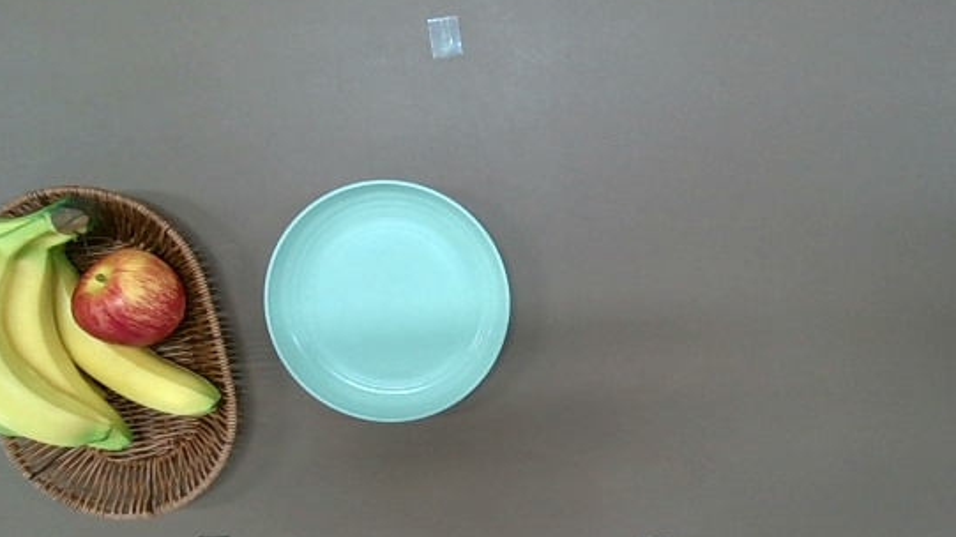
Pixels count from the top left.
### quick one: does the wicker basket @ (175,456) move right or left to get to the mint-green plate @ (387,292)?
right

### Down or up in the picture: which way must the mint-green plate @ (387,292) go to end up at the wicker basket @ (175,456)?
down

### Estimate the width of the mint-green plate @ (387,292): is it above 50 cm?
no

